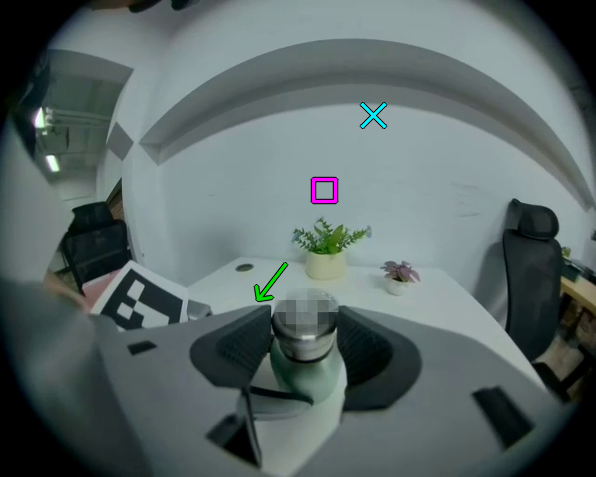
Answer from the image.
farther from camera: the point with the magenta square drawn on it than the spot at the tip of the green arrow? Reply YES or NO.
YES.
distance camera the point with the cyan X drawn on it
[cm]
About 35.8 cm.
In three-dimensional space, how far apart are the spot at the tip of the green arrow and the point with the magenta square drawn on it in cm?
About 38.4 cm.
